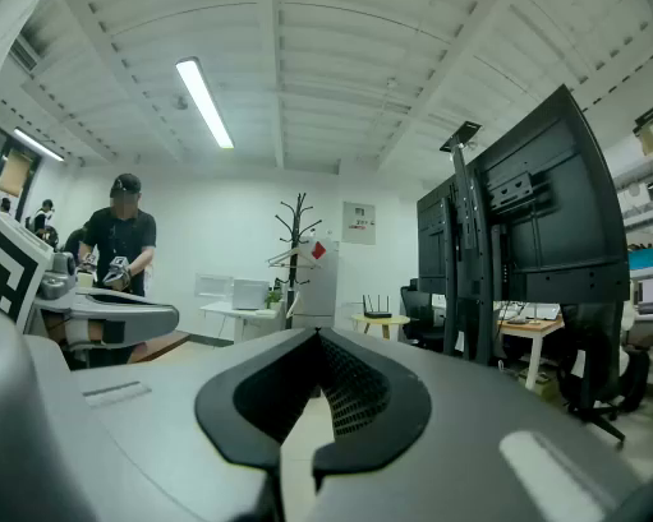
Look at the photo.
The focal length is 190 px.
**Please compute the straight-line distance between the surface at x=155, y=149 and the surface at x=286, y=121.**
2.33 meters

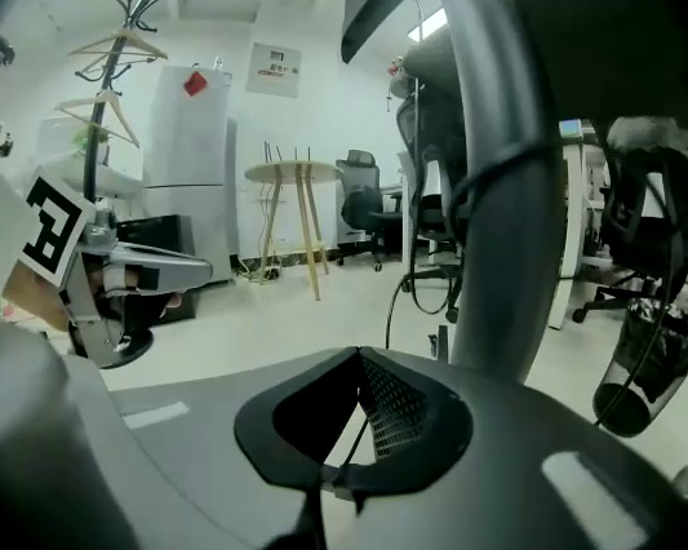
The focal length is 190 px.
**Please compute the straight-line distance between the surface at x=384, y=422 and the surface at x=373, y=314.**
0.79 meters

